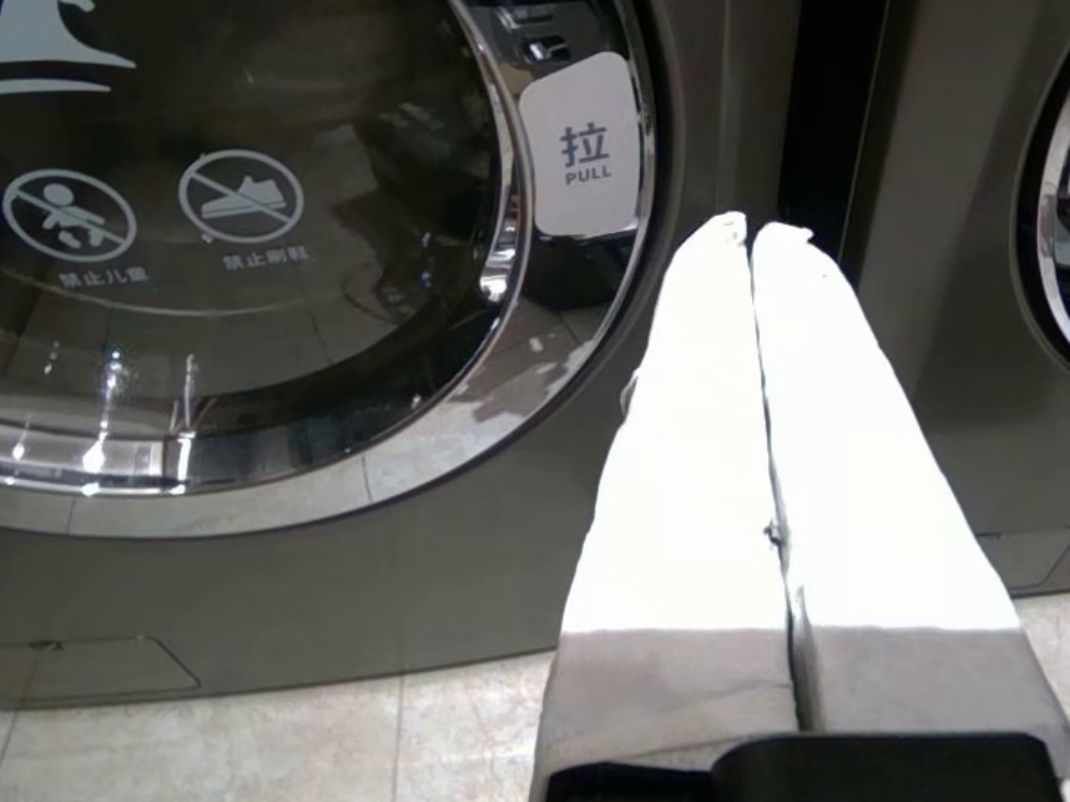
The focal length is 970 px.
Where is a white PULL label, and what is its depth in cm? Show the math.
Position in the image: (584, 146)
Edges: (532, 158), (640, 140)
Apparent size = √((640 − 532)² + (158 − 140)²) = 109 px
Actual size ≈ 5.0 cm
Distance from the camera = focal length × actual size / apparent size = 970 × 5.0 / 109 = 44.5 cm
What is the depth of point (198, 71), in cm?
39.8
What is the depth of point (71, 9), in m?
0.372
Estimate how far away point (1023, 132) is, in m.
0.471
